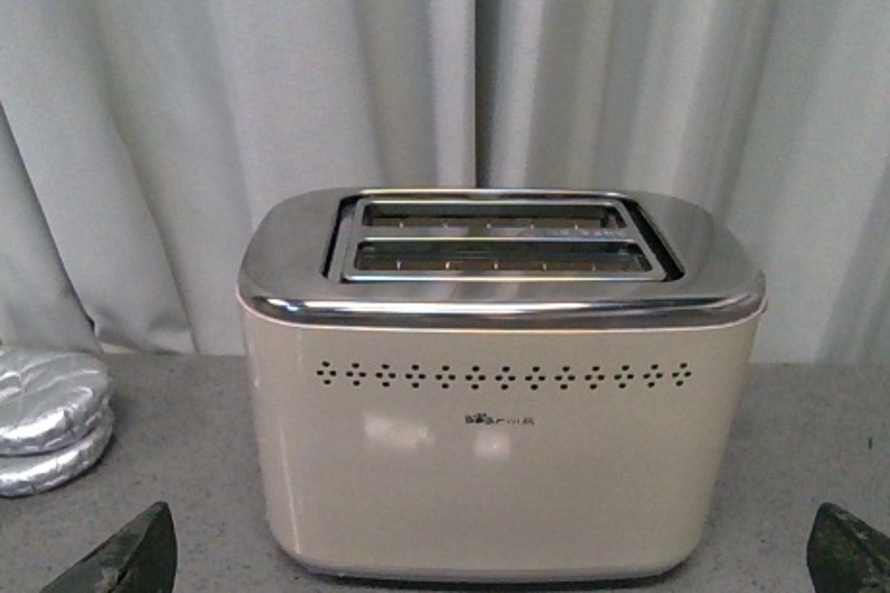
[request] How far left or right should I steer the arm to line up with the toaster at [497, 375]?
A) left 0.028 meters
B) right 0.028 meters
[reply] B) right 0.028 meters
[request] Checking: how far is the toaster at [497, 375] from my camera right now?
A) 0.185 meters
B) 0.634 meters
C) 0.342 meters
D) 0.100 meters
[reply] C) 0.342 meters
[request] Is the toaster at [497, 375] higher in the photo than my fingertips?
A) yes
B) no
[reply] A) yes
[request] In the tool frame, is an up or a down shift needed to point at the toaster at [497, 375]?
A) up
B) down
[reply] B) down
